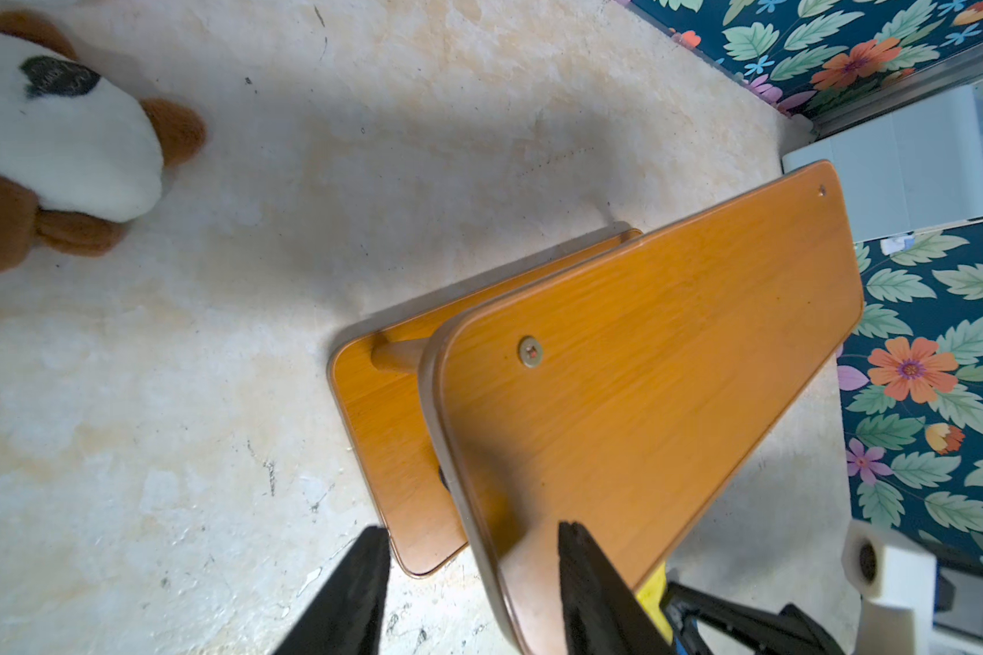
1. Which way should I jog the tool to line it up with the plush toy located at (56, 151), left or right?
Should be left.
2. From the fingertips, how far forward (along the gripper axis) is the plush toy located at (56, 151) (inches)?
3.6 inches more.
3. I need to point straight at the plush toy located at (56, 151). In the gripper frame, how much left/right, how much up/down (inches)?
The gripper should go 6.2 inches to the left and 3.0 inches up.
